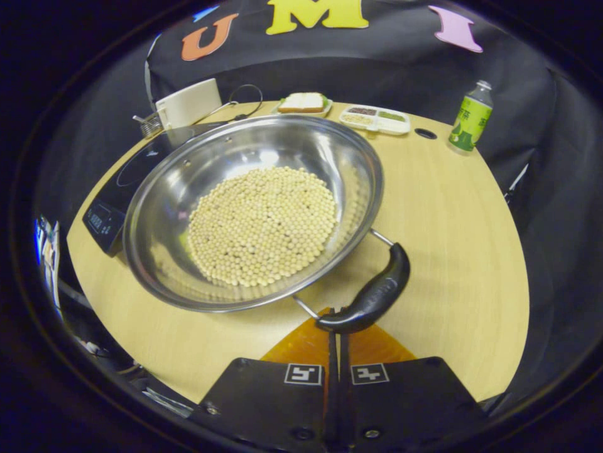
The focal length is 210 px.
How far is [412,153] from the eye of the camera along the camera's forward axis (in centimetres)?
30.5

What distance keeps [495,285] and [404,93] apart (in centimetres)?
69.4

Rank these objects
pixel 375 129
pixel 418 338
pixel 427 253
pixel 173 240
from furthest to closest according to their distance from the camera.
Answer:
1. pixel 375 129
2. pixel 173 240
3. pixel 427 253
4. pixel 418 338

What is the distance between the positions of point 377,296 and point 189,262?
0.19 meters

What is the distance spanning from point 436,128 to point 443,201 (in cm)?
33.7

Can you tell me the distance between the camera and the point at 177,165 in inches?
9.53

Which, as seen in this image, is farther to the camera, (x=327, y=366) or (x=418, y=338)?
(x=418, y=338)

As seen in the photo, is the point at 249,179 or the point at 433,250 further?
the point at 249,179

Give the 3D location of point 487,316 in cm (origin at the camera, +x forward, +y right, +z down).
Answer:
(12.2, 18.8, 10.8)

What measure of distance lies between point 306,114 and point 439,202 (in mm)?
363

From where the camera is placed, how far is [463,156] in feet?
0.97

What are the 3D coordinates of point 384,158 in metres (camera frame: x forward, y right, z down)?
(0.299, 0.133, -0.129)

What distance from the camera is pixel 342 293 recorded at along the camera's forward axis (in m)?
0.17

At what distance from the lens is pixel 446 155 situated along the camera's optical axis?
0.30 m

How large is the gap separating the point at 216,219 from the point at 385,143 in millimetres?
323

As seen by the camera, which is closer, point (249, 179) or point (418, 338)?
point (418, 338)

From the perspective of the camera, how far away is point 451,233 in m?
0.19

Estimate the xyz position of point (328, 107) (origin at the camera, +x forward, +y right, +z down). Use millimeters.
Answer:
(445, 55, -356)

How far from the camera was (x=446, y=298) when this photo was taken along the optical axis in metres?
0.15

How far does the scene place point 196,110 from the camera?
49.8cm

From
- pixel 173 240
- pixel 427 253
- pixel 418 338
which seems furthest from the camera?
pixel 173 240

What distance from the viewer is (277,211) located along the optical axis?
0.753 ft

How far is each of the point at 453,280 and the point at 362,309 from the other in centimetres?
13.8
